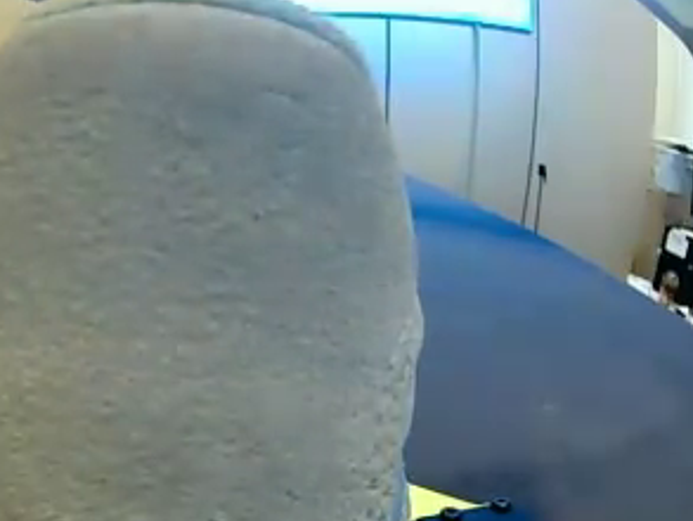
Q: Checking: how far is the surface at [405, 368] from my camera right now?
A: 2.2 in from the camera.
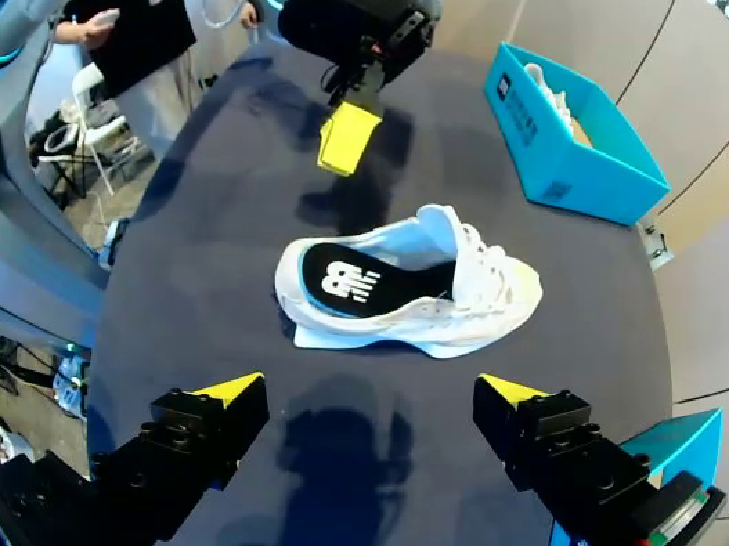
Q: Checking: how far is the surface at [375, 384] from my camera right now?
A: 11.4 in from the camera.
